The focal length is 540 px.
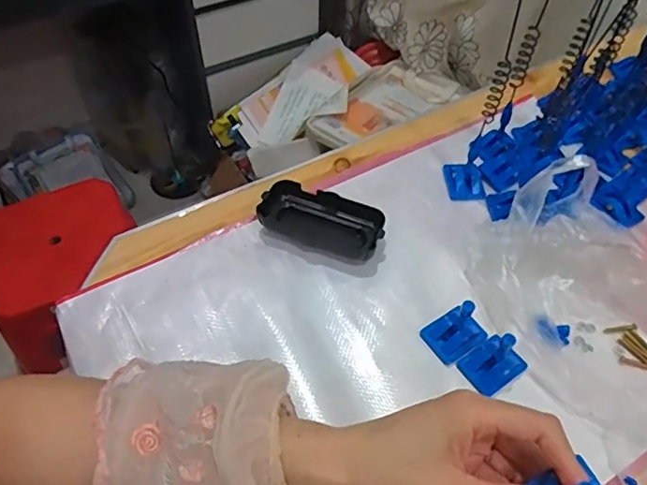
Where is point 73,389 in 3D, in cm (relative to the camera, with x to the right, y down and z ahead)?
(-16.5, 9.7, 35.1)

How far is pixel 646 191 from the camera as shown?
527mm

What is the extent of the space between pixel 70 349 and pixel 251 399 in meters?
0.195

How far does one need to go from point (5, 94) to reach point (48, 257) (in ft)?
2.238

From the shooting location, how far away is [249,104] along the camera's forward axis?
1271 mm

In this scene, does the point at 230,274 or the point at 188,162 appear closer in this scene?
the point at 230,274

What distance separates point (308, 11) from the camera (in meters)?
1.252

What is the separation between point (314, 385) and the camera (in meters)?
0.407

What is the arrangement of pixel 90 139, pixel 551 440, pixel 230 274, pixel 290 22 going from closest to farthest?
pixel 551 440 < pixel 230 274 < pixel 290 22 < pixel 90 139

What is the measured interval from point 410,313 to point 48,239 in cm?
83.2

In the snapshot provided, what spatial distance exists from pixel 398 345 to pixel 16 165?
1.503m

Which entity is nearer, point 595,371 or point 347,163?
point 595,371

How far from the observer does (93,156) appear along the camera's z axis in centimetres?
157.7

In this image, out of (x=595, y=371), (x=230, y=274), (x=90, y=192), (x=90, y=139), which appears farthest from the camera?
(x=90, y=139)

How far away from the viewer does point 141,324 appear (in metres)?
0.437

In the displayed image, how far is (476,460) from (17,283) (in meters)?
0.939

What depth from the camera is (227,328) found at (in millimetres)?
431

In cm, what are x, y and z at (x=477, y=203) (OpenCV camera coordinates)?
(14.8, -3.7, 52.0)

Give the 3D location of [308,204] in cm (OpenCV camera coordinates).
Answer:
(-1.4, -3.5, 49.7)

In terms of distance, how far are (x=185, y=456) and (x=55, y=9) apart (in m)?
0.906

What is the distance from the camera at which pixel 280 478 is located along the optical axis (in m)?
0.310

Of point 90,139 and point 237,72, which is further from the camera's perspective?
point 90,139

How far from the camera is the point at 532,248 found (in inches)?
16.54
